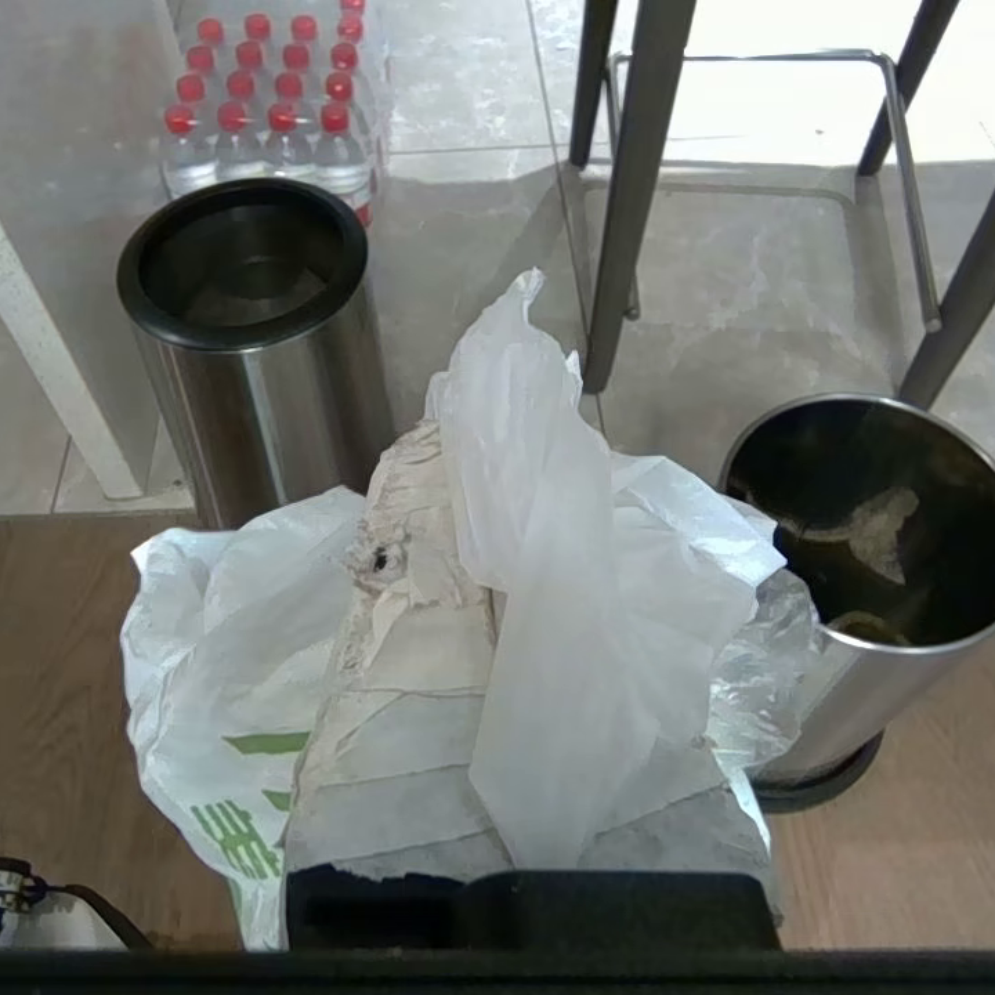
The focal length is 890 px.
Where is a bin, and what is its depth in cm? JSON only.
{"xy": [245, 292], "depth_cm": 84.1}
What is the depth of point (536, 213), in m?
1.216
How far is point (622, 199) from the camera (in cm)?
80.4
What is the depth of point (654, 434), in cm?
99.8
